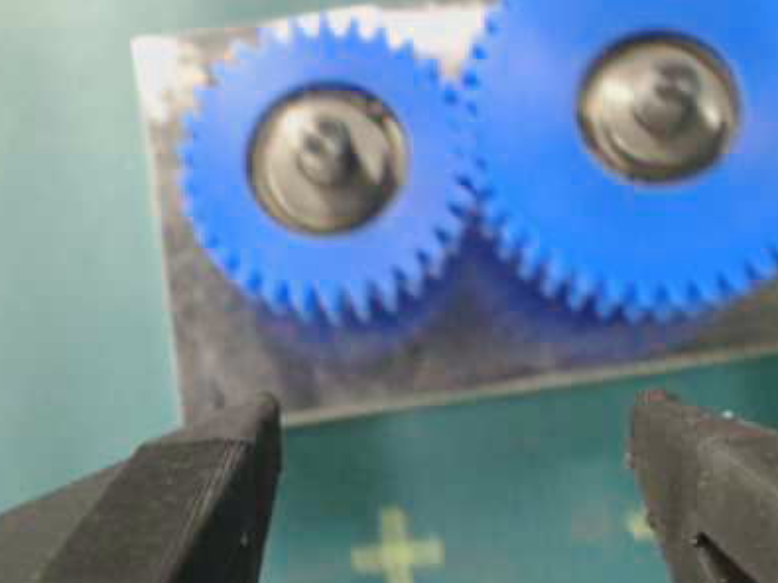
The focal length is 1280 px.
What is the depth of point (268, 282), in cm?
26.7
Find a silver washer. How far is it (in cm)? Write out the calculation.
Position in the image: (658, 117)
Edges: (589, 143), (728, 73)
Size in pixels = sqrt((728 - 589)^2 + (143 - 73)^2) = 156 px
True size: about 3.3 cm
Distance = focal length * true size / size in pixels = 1280 * 3.3 / 156 = 27.1 cm
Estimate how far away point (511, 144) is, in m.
0.268
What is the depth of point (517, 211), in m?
0.266
